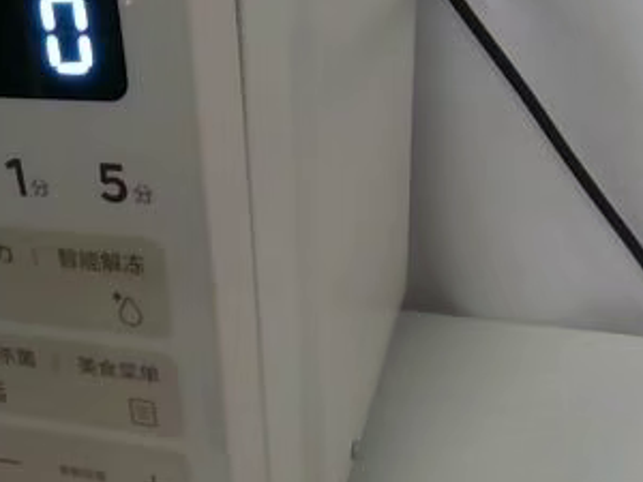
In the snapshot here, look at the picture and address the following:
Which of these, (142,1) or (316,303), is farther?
(316,303)

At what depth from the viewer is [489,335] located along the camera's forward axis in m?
0.47

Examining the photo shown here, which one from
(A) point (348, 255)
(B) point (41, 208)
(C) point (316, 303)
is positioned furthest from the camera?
(A) point (348, 255)

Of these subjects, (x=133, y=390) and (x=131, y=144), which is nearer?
(x=131, y=144)

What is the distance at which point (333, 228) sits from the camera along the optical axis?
0.858 ft

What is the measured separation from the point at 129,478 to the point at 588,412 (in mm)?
271

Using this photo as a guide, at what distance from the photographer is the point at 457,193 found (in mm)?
458

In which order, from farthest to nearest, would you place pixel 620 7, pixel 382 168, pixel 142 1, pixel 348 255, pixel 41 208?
1. pixel 620 7
2. pixel 382 168
3. pixel 348 255
4. pixel 41 208
5. pixel 142 1

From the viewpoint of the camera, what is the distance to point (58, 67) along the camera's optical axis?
0.15 metres

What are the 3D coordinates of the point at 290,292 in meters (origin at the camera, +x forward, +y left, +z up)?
(0.213, 0.008, -0.013)

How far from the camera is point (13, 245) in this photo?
17.5cm

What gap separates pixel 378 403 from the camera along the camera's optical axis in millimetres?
414

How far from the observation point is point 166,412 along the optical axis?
0.18 meters

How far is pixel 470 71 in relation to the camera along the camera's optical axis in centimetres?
42.5

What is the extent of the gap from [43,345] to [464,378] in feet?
0.94

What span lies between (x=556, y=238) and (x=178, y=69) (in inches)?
13.43

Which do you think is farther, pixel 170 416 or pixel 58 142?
pixel 170 416

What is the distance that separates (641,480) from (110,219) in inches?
11.13

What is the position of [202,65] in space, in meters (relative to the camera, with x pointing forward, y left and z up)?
(0.151, 0.021, 0.031)

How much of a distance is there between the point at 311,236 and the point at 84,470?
0.09 m

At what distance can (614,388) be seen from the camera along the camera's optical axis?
16.52 inches

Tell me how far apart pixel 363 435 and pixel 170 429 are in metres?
0.21

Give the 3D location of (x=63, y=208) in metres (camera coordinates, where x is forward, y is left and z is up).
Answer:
(0.168, 0.052, 0.006)
